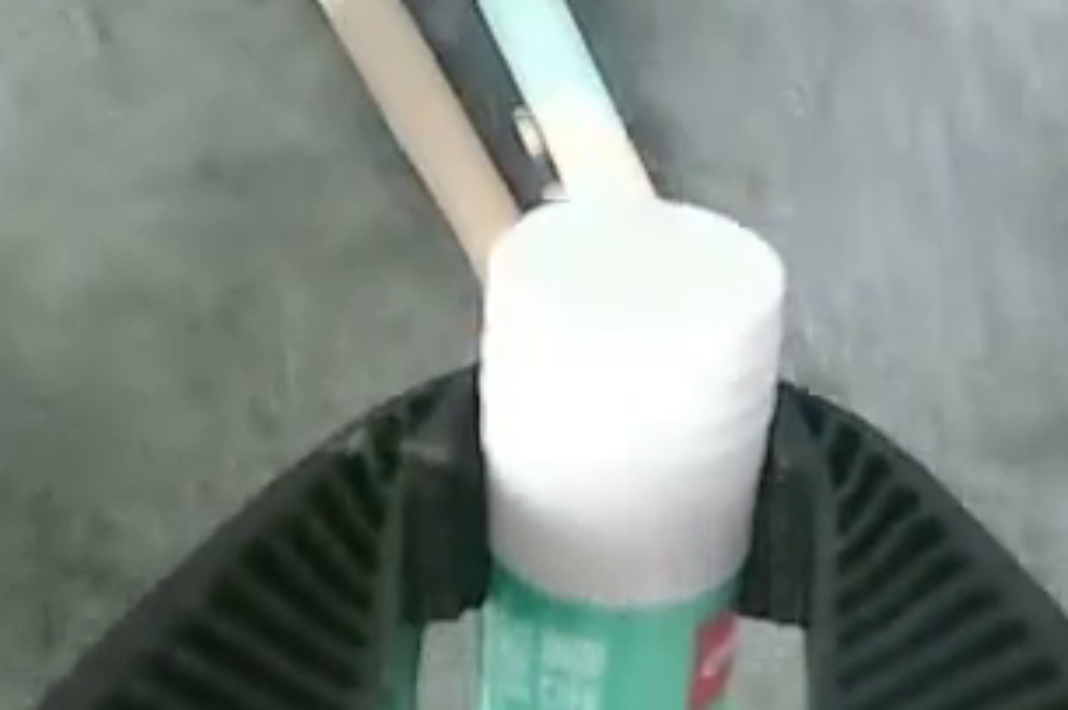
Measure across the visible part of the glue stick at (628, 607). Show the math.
Physical span ≈ 1.9 cm
Edges: (489, 600), (734, 614)
Span in the image = √((734 − 489)² + (614 − 600)²) = 245 px
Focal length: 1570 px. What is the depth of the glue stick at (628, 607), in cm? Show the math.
Depth = focal length × physical span ÷ span in the image = 1570 × 1.9 ÷ 245 = 12.2 cm
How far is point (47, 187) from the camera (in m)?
0.261
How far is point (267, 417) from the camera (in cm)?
26.0
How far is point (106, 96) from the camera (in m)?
0.260
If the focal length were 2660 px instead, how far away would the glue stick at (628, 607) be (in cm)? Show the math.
Depth = focal length × physical span ÷ span in the image = 2660 × 1.9 ÷ 245 = 20.6 cm
